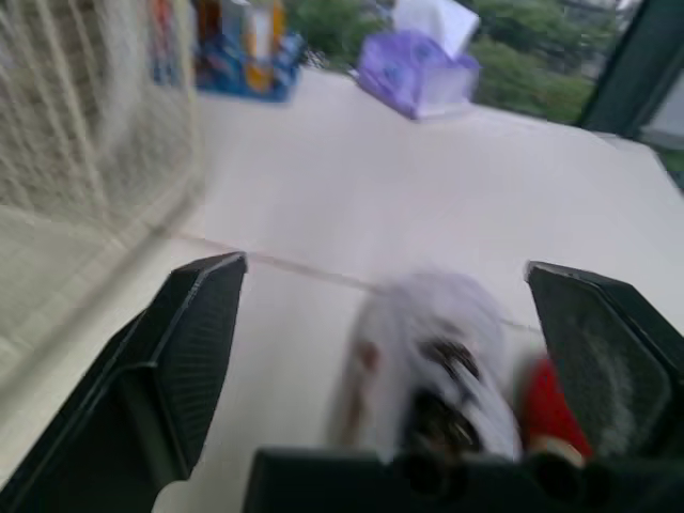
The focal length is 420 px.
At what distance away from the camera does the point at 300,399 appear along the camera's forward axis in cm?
20.2

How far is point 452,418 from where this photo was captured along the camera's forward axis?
0.594 feet

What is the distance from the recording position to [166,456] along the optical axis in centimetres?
6.6

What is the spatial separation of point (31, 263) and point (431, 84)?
42.2 centimetres

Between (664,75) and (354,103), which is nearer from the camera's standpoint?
(354,103)

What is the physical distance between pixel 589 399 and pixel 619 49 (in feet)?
2.710

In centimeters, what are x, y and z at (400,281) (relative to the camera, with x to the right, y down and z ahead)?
(3.8, 1.6, 27.3)

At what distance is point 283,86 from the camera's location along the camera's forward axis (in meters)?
0.470

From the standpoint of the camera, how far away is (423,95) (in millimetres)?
482

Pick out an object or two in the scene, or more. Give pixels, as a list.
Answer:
- small grey shoe (428,353)
- small red shoe (550,412)

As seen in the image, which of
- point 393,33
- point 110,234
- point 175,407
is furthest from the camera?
point 393,33

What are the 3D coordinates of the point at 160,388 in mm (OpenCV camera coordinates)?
(-27, 19, 61)

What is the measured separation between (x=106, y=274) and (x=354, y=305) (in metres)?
0.145

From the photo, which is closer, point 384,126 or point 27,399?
point 27,399

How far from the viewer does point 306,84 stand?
51.0 centimetres

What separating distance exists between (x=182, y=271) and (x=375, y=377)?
0.148 meters

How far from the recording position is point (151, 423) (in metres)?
0.063

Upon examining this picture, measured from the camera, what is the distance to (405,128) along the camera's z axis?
455 mm
